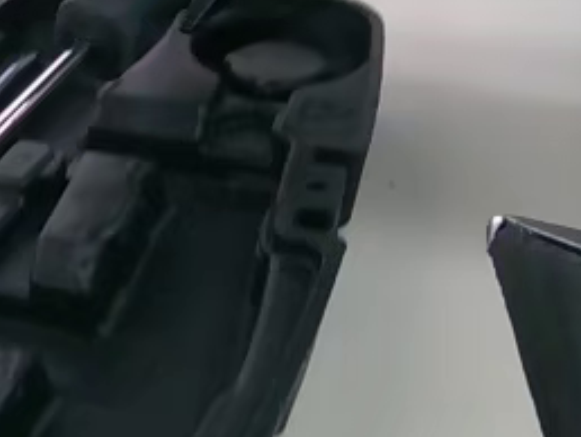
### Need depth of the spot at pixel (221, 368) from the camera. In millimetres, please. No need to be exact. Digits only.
197

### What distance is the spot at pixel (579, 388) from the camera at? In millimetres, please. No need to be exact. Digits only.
90

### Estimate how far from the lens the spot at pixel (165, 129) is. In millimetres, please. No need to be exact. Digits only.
256

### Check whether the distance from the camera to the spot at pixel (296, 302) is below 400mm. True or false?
true

